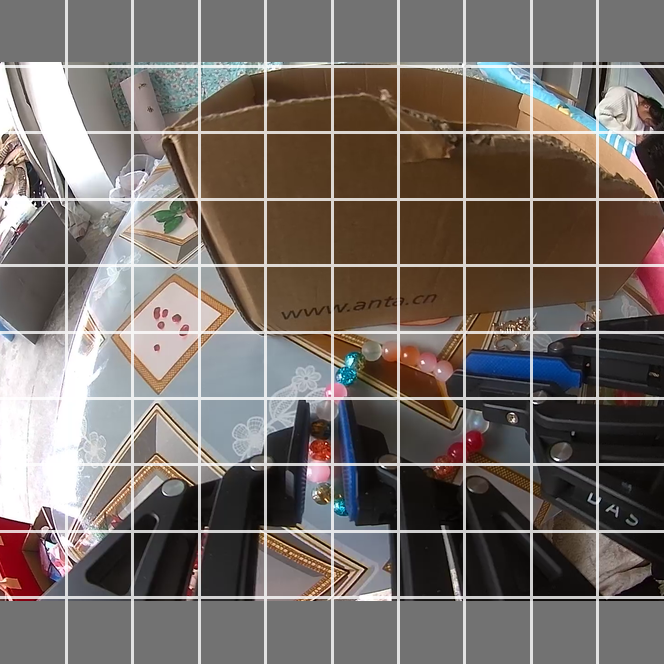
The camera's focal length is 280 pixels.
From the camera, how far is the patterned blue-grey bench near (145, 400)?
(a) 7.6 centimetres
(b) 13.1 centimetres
b

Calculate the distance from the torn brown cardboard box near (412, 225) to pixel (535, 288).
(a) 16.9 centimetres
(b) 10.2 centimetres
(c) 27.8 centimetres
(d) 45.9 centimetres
b

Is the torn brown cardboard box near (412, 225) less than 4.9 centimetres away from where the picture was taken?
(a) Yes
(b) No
b

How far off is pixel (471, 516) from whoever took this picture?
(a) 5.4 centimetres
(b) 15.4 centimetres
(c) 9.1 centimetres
a

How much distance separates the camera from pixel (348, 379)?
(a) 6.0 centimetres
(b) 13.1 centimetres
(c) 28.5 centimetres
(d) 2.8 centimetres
b

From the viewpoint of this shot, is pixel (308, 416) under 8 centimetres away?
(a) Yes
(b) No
b

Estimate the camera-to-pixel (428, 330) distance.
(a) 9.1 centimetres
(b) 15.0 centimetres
b

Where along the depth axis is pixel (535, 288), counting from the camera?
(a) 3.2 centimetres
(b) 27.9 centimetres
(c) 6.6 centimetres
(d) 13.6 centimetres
d

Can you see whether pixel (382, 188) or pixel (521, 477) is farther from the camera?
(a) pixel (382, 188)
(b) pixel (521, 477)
b

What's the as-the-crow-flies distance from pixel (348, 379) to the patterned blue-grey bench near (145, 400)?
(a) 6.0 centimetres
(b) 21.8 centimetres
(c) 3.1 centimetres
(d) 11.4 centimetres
d

